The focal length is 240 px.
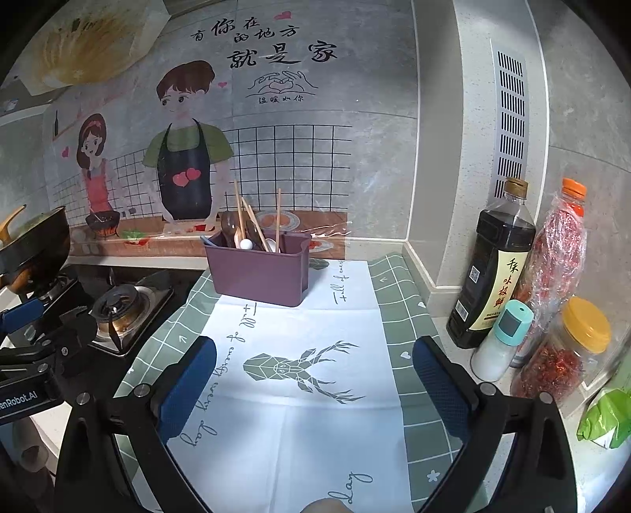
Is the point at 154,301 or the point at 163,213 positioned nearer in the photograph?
the point at 154,301

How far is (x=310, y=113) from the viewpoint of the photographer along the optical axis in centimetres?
42.5

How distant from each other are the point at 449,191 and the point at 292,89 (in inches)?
14.37

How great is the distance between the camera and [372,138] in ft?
1.456

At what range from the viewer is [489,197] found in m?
0.295

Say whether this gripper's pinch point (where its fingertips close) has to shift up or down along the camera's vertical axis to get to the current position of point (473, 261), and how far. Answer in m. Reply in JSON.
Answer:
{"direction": "up", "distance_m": 0.047}

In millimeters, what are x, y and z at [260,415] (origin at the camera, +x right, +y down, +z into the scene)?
(-63, 172, 241)

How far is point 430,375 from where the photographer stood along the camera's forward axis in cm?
8.5

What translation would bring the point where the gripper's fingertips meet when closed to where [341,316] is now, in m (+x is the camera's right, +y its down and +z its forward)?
(0.045, 0.045, 0.274)

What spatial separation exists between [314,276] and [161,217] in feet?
1.465

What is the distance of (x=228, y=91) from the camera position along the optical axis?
15.77 inches

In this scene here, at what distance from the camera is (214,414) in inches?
9.25

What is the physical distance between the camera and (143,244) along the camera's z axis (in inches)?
23.07

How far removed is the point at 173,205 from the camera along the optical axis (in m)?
0.541

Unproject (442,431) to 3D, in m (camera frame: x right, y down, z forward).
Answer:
(0.149, 0.190, 0.205)

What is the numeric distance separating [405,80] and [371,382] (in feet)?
1.838

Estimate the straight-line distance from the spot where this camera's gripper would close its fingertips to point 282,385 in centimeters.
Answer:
19.7

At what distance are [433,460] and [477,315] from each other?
0.687 feet

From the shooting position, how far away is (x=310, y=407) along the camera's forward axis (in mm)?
254

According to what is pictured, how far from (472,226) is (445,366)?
1.093 feet

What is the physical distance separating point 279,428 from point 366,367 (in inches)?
5.67

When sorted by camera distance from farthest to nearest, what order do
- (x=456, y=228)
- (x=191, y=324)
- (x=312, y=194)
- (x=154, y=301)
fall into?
(x=312, y=194)
(x=154, y=301)
(x=191, y=324)
(x=456, y=228)

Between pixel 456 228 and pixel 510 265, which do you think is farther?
pixel 456 228

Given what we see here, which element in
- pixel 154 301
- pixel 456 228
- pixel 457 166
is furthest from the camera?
pixel 154 301

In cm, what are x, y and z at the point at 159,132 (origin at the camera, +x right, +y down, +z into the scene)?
(-38.4, -33.7, 44.2)

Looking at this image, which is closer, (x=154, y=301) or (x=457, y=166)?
(x=457, y=166)

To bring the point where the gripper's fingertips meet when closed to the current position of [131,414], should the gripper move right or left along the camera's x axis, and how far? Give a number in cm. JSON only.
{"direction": "left", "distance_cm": 5.8}
